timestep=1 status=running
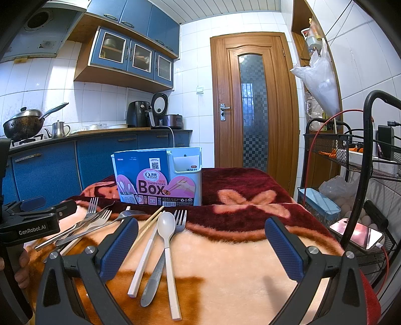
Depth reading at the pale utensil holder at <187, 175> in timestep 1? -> 281 millimetres
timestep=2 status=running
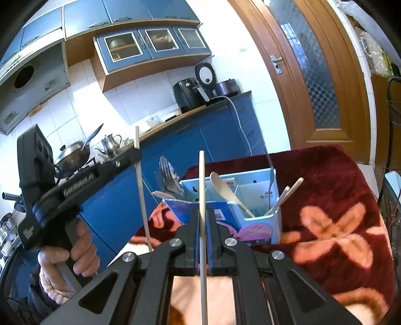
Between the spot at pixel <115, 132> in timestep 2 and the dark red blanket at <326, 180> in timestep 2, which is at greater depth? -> The spot at pixel <115, 132> in timestep 2
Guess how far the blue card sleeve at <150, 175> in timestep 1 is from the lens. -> 273 millimetres
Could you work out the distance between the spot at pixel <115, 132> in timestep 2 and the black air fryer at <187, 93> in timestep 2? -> 648 millimetres
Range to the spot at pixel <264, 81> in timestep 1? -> 1216 millimetres
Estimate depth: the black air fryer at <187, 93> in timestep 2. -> 1107 millimetres
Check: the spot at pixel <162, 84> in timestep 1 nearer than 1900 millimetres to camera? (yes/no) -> Yes
